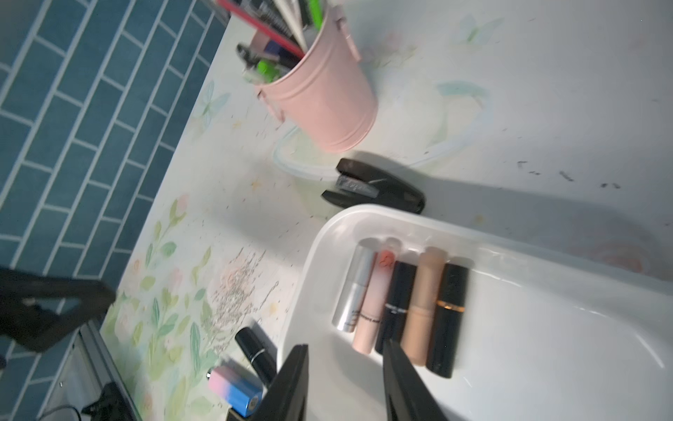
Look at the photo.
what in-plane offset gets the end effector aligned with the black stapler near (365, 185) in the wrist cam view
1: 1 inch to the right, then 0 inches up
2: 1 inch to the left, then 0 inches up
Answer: 1
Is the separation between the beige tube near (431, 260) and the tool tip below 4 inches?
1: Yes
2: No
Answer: 2
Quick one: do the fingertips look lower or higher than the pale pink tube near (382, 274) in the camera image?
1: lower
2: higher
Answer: 1
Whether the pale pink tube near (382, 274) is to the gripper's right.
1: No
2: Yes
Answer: 2
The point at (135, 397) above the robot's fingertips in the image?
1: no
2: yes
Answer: 1
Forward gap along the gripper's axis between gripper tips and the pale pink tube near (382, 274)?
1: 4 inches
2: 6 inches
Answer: 1
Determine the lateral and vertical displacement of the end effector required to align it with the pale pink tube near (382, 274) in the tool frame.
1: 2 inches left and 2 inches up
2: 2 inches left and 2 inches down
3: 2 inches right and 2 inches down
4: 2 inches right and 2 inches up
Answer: 3
